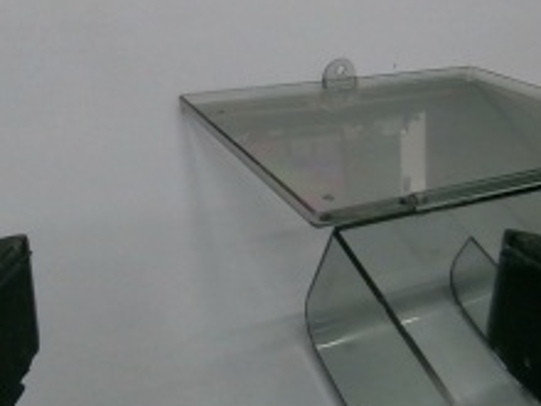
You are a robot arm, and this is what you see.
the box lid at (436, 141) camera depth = 275 millimeters.
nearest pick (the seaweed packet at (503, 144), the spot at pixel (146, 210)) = Not found.
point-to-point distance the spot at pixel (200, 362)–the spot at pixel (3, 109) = 146 millimeters.
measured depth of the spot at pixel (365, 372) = 171 millimeters.
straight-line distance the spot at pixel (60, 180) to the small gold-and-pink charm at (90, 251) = Not in the image.
